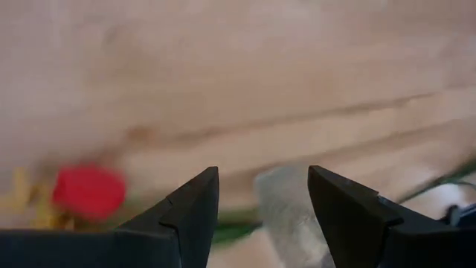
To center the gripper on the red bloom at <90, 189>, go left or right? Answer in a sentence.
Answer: Relative to my fingers, the red bloom at <90, 189> is on my left.
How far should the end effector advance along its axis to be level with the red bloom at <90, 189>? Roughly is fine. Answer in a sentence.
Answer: The axial distance from the jaws to the red bloom at <90, 189> is 0.06 m.
